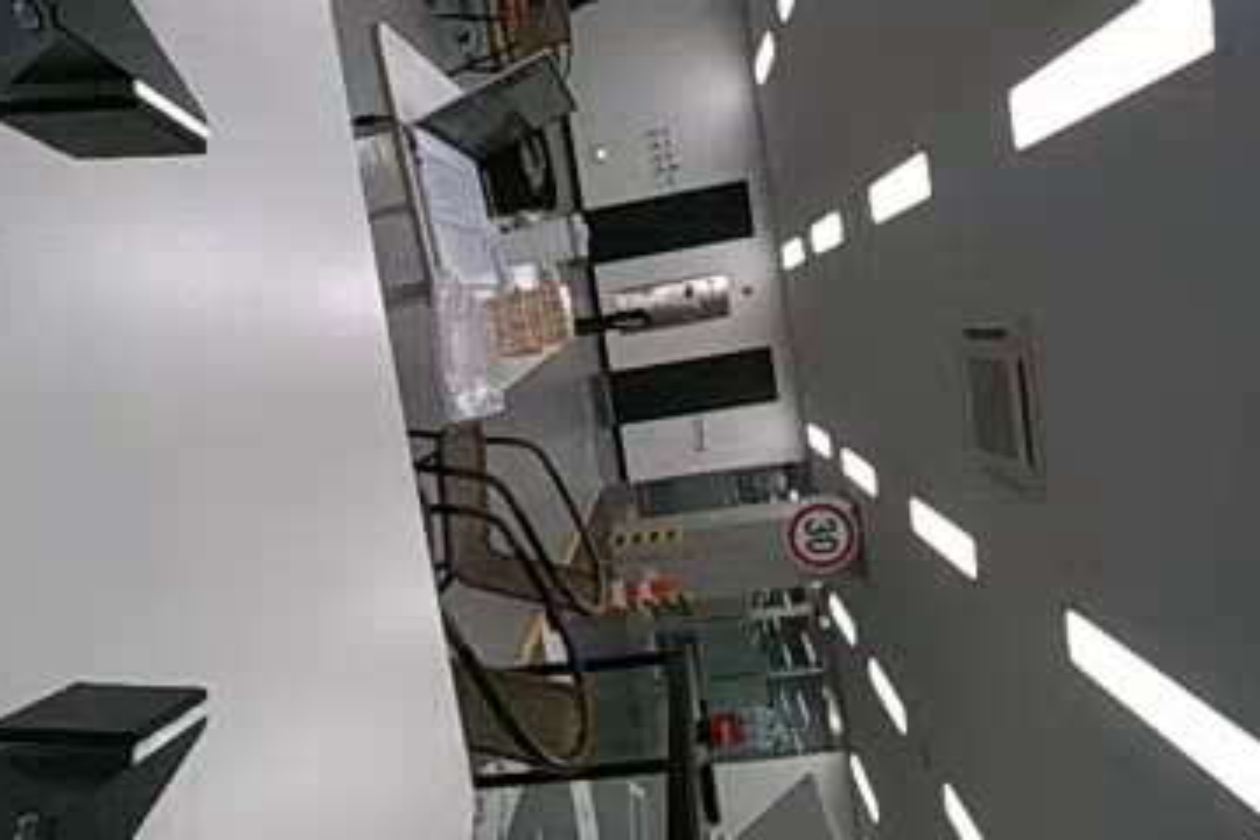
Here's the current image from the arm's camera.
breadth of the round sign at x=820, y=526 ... 17.2 in
